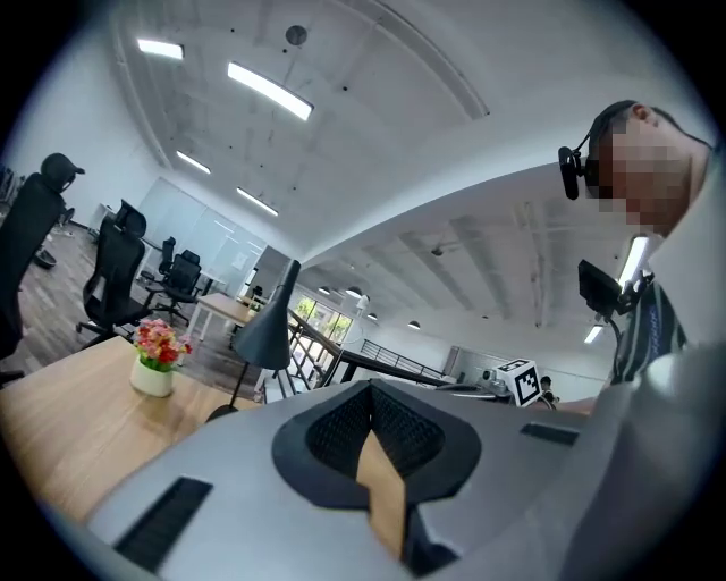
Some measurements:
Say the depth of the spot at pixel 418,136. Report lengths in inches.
69.6 in
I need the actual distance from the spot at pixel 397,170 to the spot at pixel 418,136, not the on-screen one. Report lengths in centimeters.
69.9 cm
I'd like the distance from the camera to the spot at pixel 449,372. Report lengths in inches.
239.9 in
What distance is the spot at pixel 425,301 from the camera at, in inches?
265.9 in
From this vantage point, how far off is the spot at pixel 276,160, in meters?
3.136 m
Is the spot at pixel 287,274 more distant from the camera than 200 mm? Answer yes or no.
yes
